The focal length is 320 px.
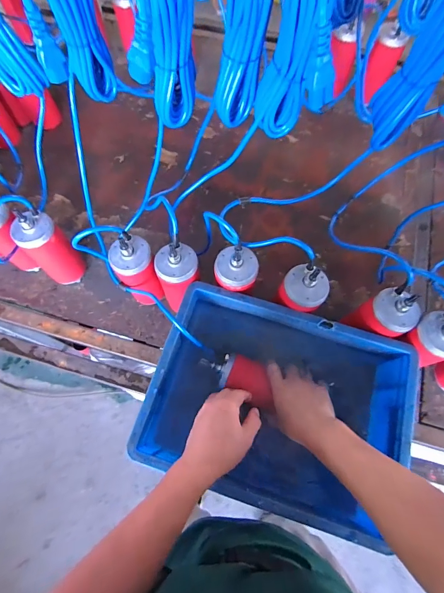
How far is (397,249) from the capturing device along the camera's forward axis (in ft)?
2.453

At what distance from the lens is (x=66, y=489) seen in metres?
1.241

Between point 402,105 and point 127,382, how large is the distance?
63.0cm

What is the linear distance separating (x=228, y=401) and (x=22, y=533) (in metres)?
1.286

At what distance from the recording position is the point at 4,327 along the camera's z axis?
0.672 m

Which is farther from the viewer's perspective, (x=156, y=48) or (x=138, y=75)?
(x=156, y=48)

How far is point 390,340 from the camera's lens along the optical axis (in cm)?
52.7

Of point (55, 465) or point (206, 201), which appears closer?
point (206, 201)

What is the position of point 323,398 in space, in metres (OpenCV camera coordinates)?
(0.163, 0.164, 0.511)

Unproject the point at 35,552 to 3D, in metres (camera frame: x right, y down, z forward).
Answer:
(-0.689, 0.946, 1.171)

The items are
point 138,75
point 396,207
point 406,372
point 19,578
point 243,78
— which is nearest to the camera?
point 138,75

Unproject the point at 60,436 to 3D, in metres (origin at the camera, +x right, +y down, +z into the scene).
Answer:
(-0.667, 0.577, 1.312)

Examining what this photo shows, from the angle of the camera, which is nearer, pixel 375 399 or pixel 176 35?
pixel 176 35

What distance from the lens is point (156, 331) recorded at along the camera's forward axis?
67.3 cm

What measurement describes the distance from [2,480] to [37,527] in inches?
9.29

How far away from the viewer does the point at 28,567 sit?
1.149m

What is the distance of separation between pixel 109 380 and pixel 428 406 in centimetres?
63.1

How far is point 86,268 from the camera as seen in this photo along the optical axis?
0.730m

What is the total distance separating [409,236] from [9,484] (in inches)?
64.66

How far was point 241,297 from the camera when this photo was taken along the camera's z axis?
0.553 metres

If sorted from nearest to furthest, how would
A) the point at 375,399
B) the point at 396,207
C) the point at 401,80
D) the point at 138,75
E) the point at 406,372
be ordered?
the point at 138,75 < the point at 401,80 < the point at 406,372 < the point at 375,399 < the point at 396,207

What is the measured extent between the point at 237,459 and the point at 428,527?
21.4 centimetres

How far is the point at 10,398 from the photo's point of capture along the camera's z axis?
134.4 centimetres
